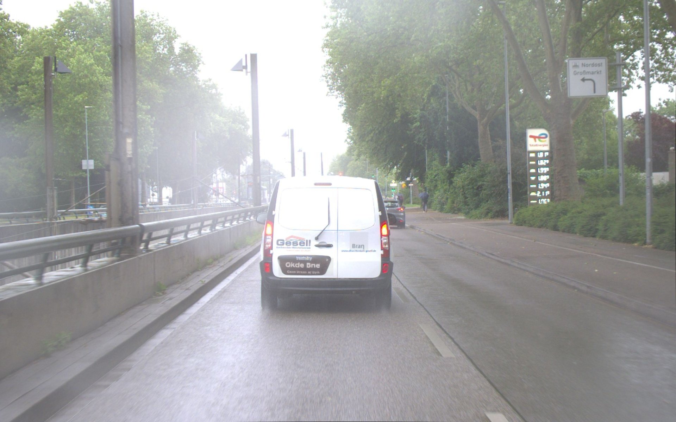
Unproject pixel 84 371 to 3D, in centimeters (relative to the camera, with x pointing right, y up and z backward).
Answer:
(-198, -129, -950)

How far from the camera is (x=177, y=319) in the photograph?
14.3 metres

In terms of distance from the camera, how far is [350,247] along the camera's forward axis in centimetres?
1502

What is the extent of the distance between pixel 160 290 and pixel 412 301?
364cm

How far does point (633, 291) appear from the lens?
17739 millimetres

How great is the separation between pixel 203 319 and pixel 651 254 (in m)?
15.2

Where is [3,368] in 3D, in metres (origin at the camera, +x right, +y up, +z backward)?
(-2.39, -1.15, -8.67)

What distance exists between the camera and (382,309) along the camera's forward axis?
15.2 metres

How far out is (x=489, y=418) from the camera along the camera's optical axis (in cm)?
833

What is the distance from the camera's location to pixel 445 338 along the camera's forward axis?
13.0 meters

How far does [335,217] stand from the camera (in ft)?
49.4

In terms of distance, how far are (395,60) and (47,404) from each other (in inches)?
2646

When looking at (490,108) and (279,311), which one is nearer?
(279,311)

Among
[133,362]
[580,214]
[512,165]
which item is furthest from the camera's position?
[512,165]

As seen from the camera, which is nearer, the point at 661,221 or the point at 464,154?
the point at 661,221

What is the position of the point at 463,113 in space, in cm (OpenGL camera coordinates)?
(815, 593, -7686)

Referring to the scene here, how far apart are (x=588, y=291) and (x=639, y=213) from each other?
14645mm

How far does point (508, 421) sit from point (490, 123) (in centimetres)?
6566

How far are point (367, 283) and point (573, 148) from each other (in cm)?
3553

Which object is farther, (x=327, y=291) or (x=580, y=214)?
(x=580, y=214)

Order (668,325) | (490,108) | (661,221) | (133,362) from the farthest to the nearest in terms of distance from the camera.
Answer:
(490,108) > (661,221) > (668,325) > (133,362)

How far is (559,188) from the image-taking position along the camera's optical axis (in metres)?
54.5

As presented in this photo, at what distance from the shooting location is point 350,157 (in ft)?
49.3
